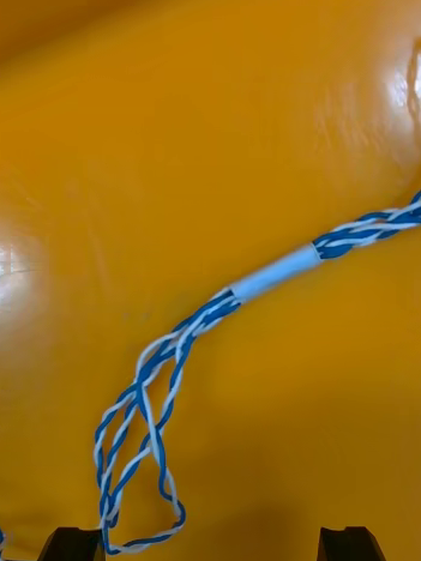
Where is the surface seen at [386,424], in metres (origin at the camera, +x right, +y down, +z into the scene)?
(0.043, 0.035, 0.113)

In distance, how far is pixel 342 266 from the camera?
0.357ft

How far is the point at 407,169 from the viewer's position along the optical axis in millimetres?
106

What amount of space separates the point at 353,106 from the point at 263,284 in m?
0.043

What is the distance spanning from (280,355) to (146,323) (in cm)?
3.2

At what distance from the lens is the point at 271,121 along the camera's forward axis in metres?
0.106

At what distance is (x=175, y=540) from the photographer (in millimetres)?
118

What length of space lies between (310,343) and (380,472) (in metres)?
0.039

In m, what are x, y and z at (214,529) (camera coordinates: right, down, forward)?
(0.001, 0.064, 0.117)

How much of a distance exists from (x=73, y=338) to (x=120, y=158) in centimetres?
4.3

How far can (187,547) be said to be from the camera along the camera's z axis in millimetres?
118

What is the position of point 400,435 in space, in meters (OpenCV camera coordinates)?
(0.047, 0.038, 0.114)

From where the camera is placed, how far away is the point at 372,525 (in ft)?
0.383

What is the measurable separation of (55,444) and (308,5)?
11.6cm

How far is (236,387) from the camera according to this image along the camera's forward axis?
113 mm

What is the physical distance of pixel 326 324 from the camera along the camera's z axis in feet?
0.363

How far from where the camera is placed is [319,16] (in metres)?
0.103

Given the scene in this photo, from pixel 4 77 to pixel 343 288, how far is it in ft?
0.290
